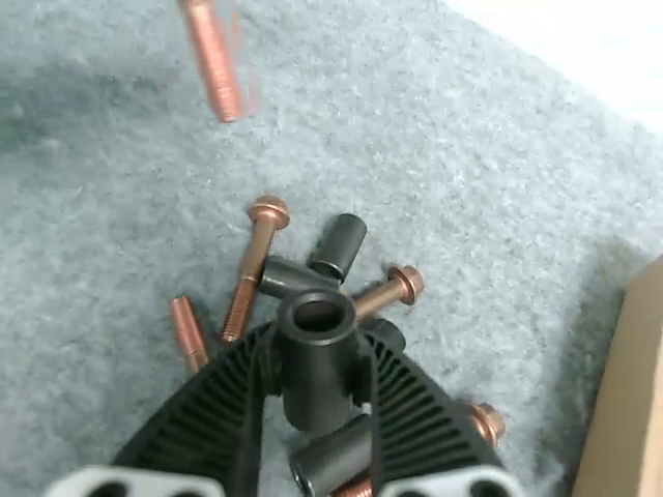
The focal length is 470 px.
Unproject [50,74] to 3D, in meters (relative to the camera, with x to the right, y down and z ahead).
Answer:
(-0.164, -0.098, 0.260)

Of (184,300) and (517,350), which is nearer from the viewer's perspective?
(184,300)

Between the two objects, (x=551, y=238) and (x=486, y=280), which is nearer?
(x=486, y=280)

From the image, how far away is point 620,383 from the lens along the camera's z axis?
0.204 m

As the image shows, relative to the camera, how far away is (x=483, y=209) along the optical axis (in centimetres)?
27.9

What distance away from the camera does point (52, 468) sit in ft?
0.518

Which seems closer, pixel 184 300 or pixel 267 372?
pixel 267 372

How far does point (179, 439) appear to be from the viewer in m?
0.083

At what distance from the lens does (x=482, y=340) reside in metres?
0.226

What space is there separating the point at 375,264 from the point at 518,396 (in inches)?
3.54

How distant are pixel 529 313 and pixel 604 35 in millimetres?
259

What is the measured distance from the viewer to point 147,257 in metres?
0.211

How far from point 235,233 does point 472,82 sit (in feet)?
0.753

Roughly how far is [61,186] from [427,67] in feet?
0.848

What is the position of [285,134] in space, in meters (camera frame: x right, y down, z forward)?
(-0.035, -0.068, 0.277)

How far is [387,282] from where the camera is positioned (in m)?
0.222

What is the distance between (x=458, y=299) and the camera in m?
0.237

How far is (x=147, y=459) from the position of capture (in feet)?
0.256

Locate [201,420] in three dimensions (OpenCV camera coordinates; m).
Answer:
(-0.027, 0.033, 0.089)

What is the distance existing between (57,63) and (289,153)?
0.463ft

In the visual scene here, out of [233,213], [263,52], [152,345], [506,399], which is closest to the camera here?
[152,345]

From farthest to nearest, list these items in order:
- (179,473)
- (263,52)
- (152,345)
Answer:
(263,52), (152,345), (179,473)

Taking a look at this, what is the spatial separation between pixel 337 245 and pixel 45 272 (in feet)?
0.409
